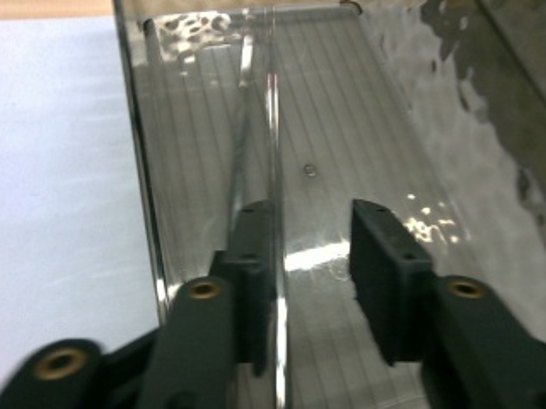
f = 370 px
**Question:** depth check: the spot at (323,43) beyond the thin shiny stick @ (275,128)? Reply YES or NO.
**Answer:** YES

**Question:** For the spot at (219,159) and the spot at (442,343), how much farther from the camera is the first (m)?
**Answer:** around 0.135 meters

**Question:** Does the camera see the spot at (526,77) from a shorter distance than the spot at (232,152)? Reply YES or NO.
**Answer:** YES

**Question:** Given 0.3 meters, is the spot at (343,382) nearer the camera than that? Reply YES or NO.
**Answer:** YES

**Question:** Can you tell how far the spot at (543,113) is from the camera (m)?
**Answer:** around 0.142 meters

